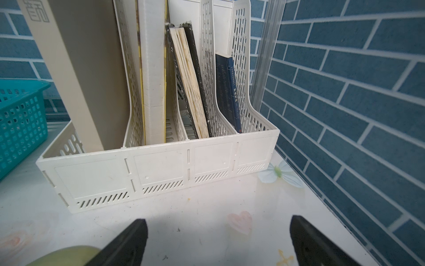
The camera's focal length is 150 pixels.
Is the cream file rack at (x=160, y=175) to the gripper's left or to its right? From what I can see, left.
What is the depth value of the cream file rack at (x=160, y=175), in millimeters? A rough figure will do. Its depth is about 226 mm.
